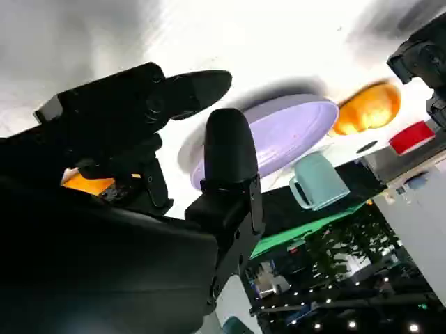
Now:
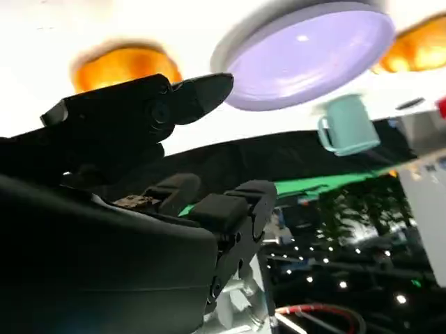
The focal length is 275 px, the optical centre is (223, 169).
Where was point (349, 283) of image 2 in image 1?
[357, 321]
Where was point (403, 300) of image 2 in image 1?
[415, 329]
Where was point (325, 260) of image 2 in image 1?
[328, 301]
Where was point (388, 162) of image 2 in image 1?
[361, 197]
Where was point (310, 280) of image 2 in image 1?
[318, 326]
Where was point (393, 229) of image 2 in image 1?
[384, 254]
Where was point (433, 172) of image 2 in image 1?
[403, 194]
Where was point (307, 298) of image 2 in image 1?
out of view
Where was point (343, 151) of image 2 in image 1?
[318, 206]
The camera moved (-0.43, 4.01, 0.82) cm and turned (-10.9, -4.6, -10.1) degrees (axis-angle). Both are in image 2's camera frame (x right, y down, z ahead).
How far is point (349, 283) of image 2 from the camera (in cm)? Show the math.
Same point in image 1: (357, 321)
Lens distortion: small
Without the rotation = (357, 321) rotated by (10.9, 4.6, 10.1) degrees = (349, 284)
Disparity in y = 284 - 283 = 1 px, too small to triangulate
Depth by eye ≈ 419.7 cm
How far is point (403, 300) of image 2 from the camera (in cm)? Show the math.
Same point in image 1: (415, 329)
Lens distortion: small
Without the rotation = (415, 329) rotated by (10.9, 4.6, 10.1) degrees = (402, 302)
Disparity in y = 302 - 300 = 2 px, too small to triangulate
Depth by eye ≈ 380.7 cm
